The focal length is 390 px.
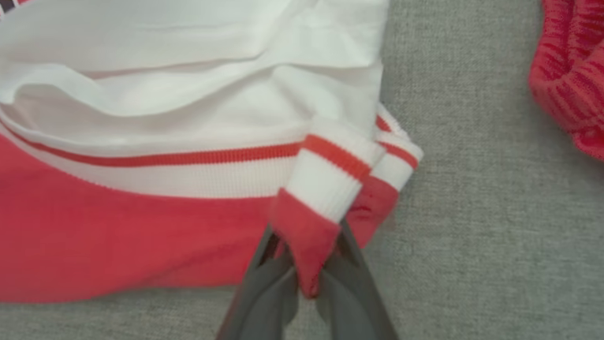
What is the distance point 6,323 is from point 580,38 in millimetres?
228

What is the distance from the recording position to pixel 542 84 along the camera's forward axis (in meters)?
0.116

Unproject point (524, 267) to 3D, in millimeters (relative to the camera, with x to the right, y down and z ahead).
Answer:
(68, 30, 119)

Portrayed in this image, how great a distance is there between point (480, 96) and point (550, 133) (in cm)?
2.6

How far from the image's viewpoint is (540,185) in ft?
0.416

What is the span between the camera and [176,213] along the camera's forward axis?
13.3cm

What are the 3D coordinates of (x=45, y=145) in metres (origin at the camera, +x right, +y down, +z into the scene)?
(-0.096, -0.009, 0.140)

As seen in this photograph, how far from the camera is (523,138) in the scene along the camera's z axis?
133 mm

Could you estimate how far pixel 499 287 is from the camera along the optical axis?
4.66 inches

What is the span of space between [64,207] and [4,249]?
0.027 meters

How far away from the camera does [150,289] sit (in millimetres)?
134

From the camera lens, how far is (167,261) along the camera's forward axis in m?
0.127

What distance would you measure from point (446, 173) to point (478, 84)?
0.122ft

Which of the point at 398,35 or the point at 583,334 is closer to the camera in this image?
the point at 583,334

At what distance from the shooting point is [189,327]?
127 millimetres

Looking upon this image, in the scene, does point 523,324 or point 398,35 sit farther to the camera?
point 398,35

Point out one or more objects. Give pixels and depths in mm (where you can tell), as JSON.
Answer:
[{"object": "crumpled white sleeve", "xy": [166, 53], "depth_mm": 145}, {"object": "striped armhole", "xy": [311, 242]}]
